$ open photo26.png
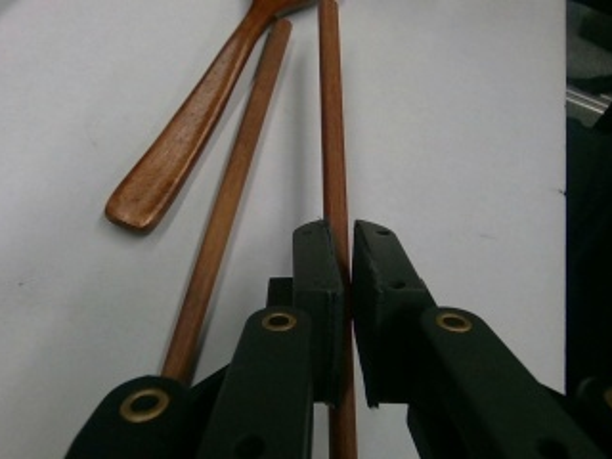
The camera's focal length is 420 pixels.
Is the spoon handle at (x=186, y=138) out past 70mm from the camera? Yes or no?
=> Yes
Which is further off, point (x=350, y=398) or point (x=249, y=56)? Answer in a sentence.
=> In terms of distance to the camera, between point (x=350, y=398) and point (x=249, y=56) the larger belongs to point (x=249, y=56).
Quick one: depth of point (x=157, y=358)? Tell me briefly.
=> The image puts point (x=157, y=358) at a depth of 116mm.
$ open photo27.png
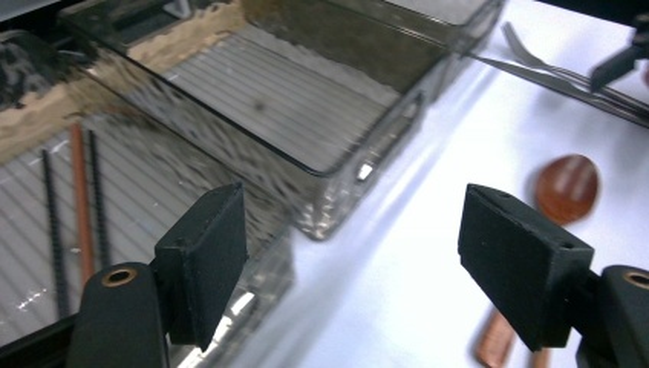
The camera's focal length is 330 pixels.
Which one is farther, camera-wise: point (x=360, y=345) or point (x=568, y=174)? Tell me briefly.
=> For point (x=360, y=345) versus point (x=568, y=174), the deeper object is point (x=568, y=174).
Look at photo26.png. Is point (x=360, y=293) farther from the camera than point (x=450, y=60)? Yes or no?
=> No
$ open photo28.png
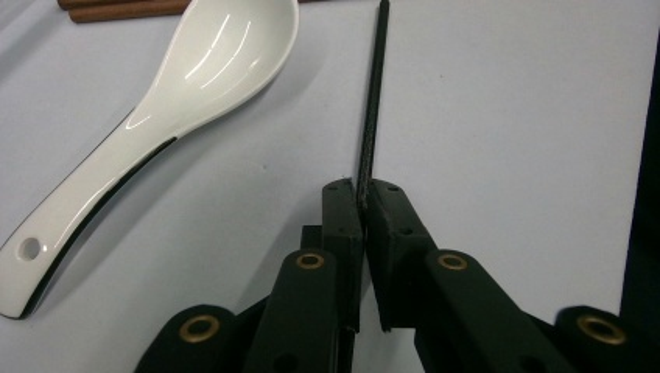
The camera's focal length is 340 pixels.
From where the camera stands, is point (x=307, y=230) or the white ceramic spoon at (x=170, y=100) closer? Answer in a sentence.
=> Depth-wise, of point (x=307, y=230) and the white ceramic spoon at (x=170, y=100), the nearer is point (x=307, y=230).
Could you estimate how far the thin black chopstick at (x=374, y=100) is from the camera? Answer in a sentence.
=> In camera coordinates, the thin black chopstick at (x=374, y=100) has a depth of 132mm.
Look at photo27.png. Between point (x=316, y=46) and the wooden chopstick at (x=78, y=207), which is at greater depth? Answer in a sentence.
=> When point (x=316, y=46) and the wooden chopstick at (x=78, y=207) are compared by camera distance, the farther is point (x=316, y=46).
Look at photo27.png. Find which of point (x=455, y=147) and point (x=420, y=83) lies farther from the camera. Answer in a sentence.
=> Of the two, point (x=455, y=147) and point (x=420, y=83), the farther is point (x=455, y=147).
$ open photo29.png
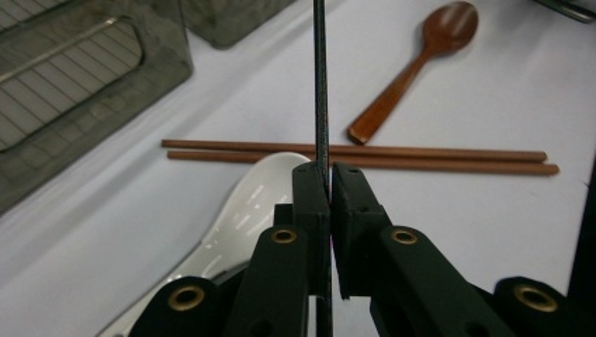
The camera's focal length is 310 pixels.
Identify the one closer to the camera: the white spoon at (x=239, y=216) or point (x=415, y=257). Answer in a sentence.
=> Measured from the camera, the closer of the white spoon at (x=239, y=216) and point (x=415, y=257) is point (x=415, y=257).
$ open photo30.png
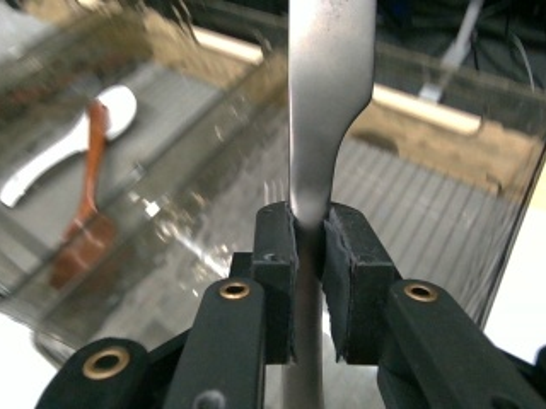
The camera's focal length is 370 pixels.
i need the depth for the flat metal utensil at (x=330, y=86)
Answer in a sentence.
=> From the viewpoint of this photo, the flat metal utensil at (x=330, y=86) is 86mm away.
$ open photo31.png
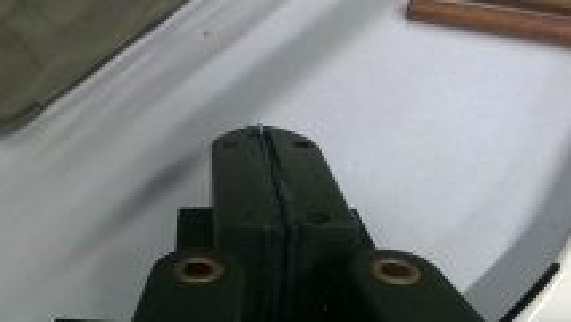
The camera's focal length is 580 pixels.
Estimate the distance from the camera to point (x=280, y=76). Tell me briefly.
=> Measured from the camera, point (x=280, y=76) is 129mm away.
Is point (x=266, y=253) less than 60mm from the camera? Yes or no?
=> No
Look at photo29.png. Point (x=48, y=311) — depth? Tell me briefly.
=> In camera coordinates, point (x=48, y=311) has a depth of 136mm.
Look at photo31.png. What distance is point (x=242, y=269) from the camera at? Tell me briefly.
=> Measured from the camera, point (x=242, y=269) is 71mm away.
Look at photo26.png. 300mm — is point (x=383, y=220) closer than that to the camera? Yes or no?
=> Yes
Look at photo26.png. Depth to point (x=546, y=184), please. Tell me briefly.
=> The distance between the lens and point (x=546, y=184) is 172mm.
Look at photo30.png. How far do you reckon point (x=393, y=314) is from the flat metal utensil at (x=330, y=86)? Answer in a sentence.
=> The actual distance between point (x=393, y=314) and the flat metal utensil at (x=330, y=86) is close to 52mm.
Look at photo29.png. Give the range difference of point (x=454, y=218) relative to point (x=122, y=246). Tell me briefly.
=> The depth of point (x=454, y=218) exceeds that of point (x=122, y=246) by 32mm.
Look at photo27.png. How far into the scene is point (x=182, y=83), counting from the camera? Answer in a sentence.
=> From the look of it, point (x=182, y=83) is 320mm from the camera.
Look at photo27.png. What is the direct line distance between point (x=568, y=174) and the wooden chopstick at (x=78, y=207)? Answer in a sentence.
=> A straight line from point (x=568, y=174) to the wooden chopstick at (x=78, y=207) would be 357mm long.
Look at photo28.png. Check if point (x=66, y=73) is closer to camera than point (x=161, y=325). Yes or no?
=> No
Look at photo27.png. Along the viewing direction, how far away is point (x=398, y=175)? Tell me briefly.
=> The camera is separated from point (x=398, y=175) by 265mm.
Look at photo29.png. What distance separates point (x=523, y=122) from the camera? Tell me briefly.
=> Point (x=523, y=122) sits 231mm from the camera.
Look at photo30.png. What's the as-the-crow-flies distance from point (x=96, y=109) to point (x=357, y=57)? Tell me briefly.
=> The 3D distance between point (x=96, y=109) and point (x=357, y=57) comes to 292mm.
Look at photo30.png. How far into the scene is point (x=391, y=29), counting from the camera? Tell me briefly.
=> The depth of point (x=391, y=29) is 1538mm.
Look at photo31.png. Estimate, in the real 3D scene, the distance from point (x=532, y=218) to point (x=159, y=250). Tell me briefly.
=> The estimated distance from point (x=159, y=250) to point (x=532, y=218) is 74mm.
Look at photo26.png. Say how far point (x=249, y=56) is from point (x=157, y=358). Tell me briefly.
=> The distance separating point (x=249, y=56) and point (x=157, y=358) is roughly 123mm.
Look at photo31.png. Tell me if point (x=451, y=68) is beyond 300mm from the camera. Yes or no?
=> No
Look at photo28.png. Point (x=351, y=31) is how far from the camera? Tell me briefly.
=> Point (x=351, y=31) appears at a camera distance of 145mm.
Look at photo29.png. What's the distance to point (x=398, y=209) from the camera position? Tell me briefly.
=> Point (x=398, y=209) lies at roughly 183mm from the camera.
